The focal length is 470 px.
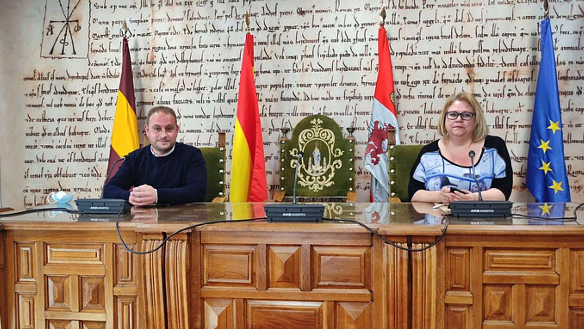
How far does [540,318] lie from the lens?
5.00ft

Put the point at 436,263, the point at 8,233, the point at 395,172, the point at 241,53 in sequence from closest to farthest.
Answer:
the point at 436,263
the point at 8,233
the point at 395,172
the point at 241,53

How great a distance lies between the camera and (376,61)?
397 cm

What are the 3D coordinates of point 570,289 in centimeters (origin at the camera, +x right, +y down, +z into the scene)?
(91, 41, 152)

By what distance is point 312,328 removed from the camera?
1621 millimetres

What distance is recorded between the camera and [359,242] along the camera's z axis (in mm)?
1602

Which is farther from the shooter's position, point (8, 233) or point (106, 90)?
point (106, 90)

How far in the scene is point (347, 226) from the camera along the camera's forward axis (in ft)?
5.20

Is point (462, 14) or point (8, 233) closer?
point (8, 233)

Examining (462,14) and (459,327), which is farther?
(462,14)

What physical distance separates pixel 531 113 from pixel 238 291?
124 inches

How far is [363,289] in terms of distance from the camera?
1599 millimetres

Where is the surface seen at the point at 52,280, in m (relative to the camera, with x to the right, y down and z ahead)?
(-0.91, 0.44, 1.77)

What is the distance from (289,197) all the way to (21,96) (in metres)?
2.68

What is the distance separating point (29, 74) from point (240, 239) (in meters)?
3.63

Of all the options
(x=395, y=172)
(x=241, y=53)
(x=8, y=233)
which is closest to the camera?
(x=8, y=233)

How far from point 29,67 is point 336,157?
9.65ft

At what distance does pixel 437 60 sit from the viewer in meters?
3.88

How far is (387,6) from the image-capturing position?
393 cm

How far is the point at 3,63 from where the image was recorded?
4305 mm

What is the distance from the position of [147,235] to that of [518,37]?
11.2 feet

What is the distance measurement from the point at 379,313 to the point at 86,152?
3555 mm

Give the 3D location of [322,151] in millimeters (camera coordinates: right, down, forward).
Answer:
(259, -110, 3891)
